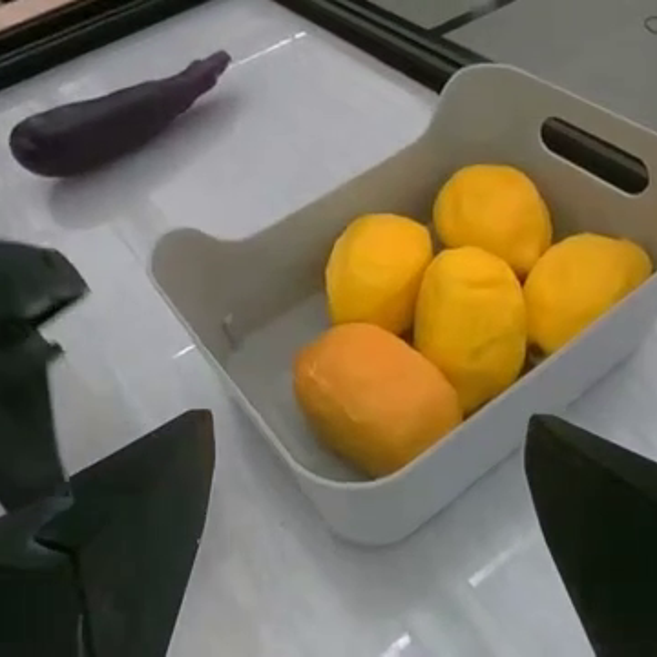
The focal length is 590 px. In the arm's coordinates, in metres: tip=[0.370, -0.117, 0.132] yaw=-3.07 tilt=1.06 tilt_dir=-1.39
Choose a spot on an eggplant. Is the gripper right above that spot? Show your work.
Eggplant: at (84, 134)
Spot straight below the gripper: (422, 620)
Gap right in the image ≈ -0.188 m
Gap up in the image ≈ 0.288 m
Image right, in the arm's axes = (cos(yaw), sin(yaw)) = (cos(-3.07), sin(-3.07)) = (-0.997, -0.072)
Image up, in the arm's axes = (-sin(yaw), cos(yaw)) = (0.072, -0.997)
Move = gap right × image right + gap up × image up = -0.188 × (-0.997, -0.072) + 0.288 × (0.072, -0.997) = (0.208, -0.274) m
Goal = tip + move = (0.370, -0.117) + (0.208, -0.274) = (0.578, -0.391) m
Distance to move = √(0.208² + (-0.274)²) = 0.344 m
Lined up (within 0.02 m)? 0.344 ≥ 0.02, so no
